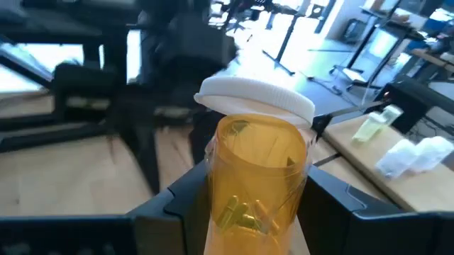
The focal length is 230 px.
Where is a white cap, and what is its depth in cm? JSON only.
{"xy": [230, 95], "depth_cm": 9.1}
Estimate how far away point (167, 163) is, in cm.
46.0
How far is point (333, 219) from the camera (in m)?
0.07
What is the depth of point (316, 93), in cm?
298.6
